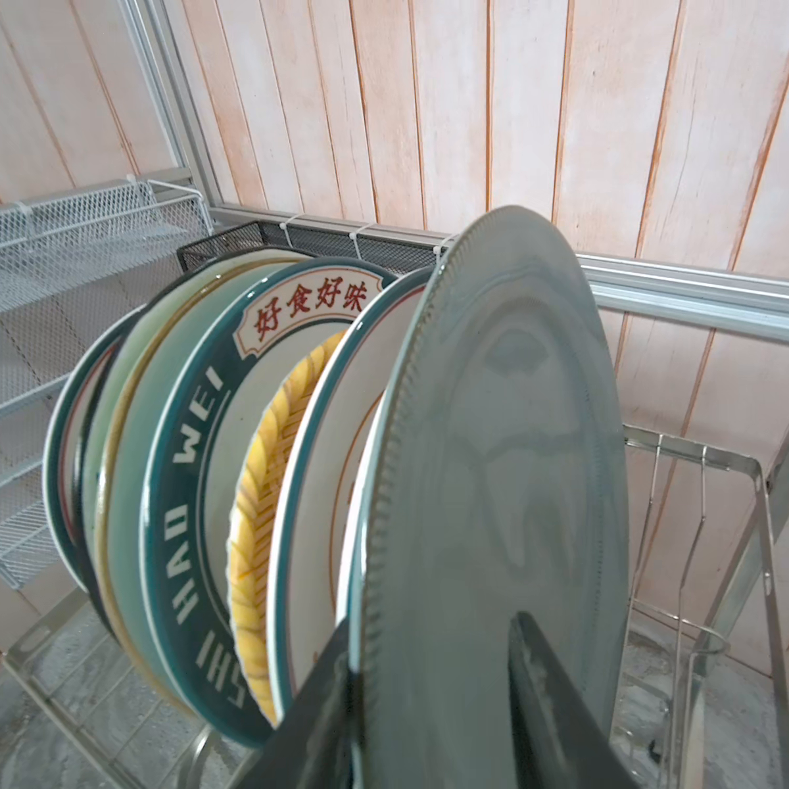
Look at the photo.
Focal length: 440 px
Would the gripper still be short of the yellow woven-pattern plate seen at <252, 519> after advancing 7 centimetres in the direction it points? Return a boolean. false
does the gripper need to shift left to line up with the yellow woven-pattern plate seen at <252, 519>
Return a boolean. true
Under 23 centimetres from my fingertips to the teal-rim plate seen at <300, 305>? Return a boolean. true
